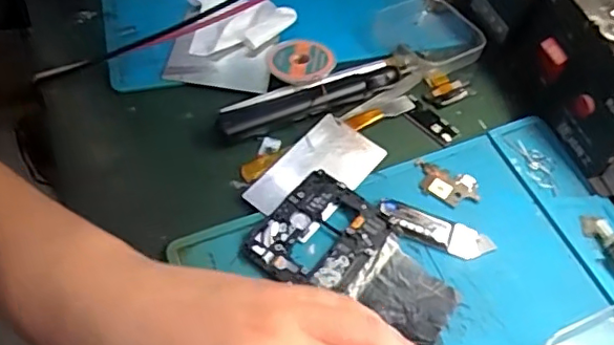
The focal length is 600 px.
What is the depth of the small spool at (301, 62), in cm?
38.7
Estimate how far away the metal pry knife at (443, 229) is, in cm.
33.4
